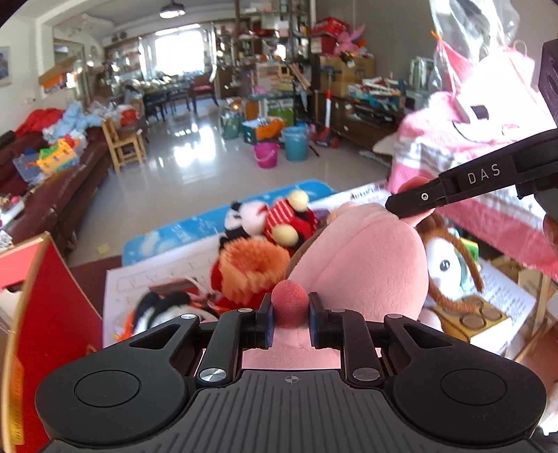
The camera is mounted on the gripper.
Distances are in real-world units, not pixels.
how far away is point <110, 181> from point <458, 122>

Around 2707 millimetres, point to point.

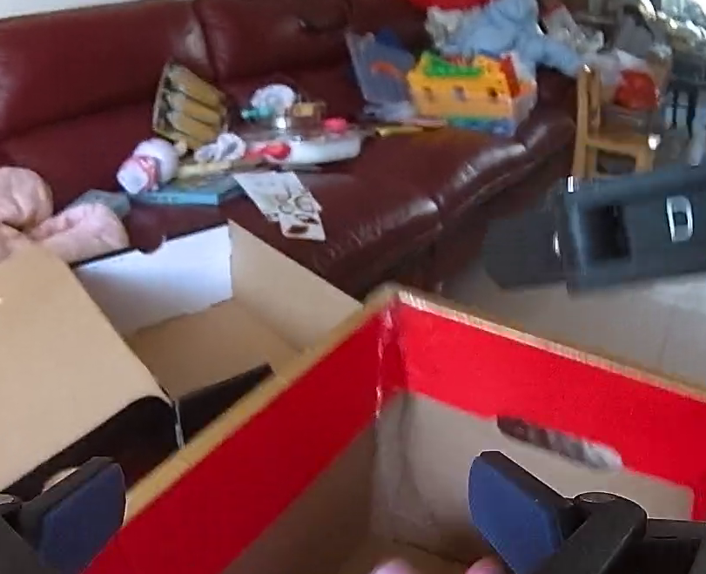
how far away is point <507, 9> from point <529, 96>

Around 625 millimetres, point to point.

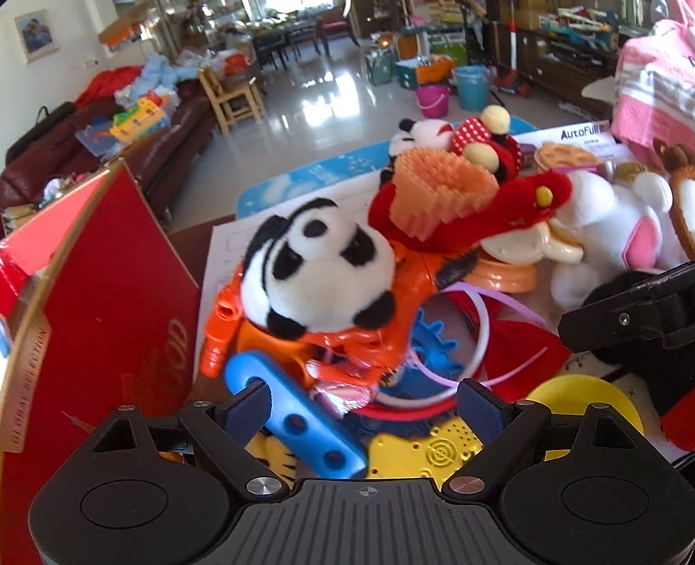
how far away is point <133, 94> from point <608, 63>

Around 2949 millimetres, point to point.

